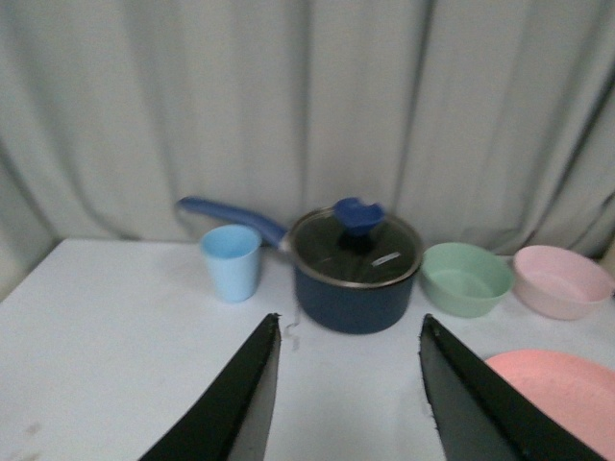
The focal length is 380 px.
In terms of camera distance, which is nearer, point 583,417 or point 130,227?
point 583,417

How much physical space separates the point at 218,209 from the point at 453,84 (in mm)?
334

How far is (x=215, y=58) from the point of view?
0.423 meters

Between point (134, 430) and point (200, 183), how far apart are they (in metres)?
0.310

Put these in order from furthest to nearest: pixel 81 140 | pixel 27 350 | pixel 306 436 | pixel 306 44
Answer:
pixel 81 140 > pixel 27 350 > pixel 306 44 > pixel 306 436

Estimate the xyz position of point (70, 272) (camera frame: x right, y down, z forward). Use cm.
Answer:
(-35.3, 5.4, 56.7)

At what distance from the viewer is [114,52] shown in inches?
16.43

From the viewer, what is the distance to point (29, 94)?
450mm

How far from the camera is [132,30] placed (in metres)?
0.406

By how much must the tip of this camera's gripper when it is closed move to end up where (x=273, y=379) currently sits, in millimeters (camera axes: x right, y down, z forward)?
(-17, 13, -10)

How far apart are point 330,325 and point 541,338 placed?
0.268m

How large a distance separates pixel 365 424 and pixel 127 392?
0.837 ft

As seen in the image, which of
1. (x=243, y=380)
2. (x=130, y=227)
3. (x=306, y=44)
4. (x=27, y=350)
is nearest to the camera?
(x=243, y=380)

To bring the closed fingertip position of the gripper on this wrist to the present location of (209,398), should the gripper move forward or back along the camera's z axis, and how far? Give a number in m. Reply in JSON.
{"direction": "back", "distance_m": 0.032}

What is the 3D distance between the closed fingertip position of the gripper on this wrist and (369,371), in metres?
0.363

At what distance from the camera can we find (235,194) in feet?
1.769

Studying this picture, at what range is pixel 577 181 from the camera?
508mm

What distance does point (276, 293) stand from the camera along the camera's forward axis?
538mm

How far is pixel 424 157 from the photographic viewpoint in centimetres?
48.4

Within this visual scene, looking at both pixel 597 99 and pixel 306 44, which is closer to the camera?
pixel 306 44

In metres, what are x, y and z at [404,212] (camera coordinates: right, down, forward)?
(0.138, -0.033, 0.547)

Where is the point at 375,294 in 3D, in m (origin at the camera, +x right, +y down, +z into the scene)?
(0.076, 0.065, 0.431)

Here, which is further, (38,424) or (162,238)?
(162,238)

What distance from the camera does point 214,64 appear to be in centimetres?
42.7

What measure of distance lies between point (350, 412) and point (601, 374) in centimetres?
26.5

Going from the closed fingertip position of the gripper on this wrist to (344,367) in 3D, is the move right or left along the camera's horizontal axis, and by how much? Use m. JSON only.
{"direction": "right", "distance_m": 0.034}

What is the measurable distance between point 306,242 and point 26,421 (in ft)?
1.143
